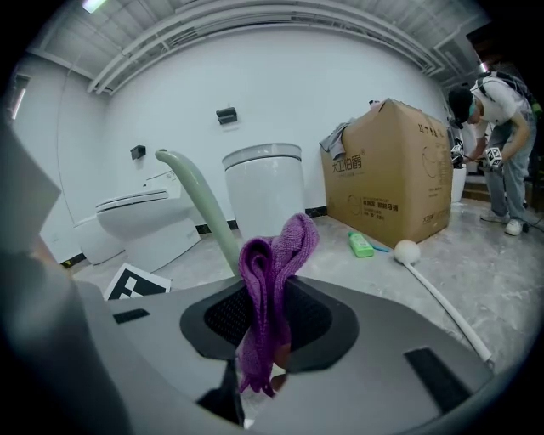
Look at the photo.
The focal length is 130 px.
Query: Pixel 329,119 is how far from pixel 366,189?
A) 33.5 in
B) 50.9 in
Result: A) 33.5 in
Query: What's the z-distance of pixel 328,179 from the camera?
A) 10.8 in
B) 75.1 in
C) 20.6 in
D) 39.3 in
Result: D) 39.3 in
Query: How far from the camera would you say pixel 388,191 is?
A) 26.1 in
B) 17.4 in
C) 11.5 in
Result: B) 17.4 in
